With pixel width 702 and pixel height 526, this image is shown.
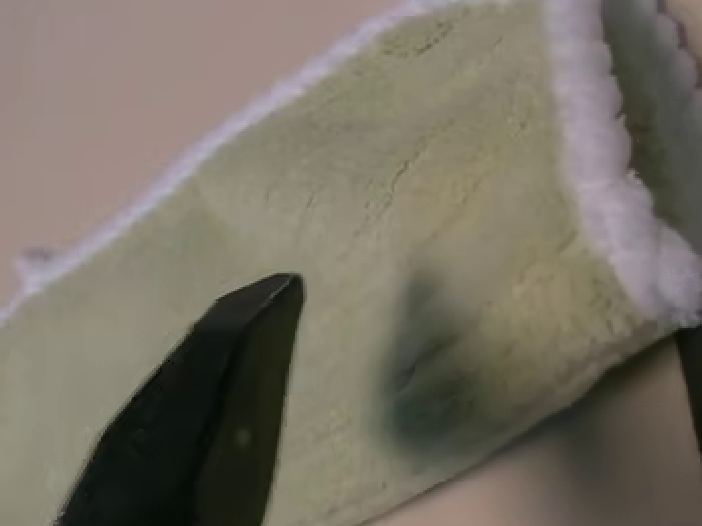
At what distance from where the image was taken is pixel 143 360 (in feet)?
0.76

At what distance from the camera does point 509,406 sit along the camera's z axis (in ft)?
0.45

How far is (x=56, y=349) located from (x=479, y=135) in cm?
17.7

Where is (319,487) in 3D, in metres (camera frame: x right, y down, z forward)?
(-0.006, 0.048, 0.169)

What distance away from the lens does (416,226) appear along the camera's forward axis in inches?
6.58

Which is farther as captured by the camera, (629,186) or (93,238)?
(93,238)

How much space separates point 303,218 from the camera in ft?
0.64

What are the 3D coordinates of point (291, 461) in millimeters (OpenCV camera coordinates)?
(-13, 45, 178)

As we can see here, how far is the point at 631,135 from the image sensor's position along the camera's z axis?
13.2cm

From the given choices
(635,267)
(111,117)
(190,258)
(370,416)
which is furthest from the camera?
(111,117)

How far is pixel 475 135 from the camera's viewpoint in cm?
15.9

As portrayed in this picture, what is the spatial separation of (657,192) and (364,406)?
0.07 metres

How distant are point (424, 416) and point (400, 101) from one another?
0.233ft

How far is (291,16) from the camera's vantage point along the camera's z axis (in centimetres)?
24.4

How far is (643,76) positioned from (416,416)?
7.7 centimetres

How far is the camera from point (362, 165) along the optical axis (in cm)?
18.3

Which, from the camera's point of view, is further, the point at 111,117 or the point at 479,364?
the point at 111,117

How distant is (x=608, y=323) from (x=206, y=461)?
7.0 cm

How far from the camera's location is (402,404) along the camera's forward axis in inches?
6.22

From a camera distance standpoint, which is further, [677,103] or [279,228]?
[279,228]

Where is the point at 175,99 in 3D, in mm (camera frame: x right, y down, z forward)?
(-64, -60, 291)

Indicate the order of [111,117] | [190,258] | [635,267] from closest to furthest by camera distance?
[635,267]
[190,258]
[111,117]

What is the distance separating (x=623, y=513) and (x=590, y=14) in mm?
88
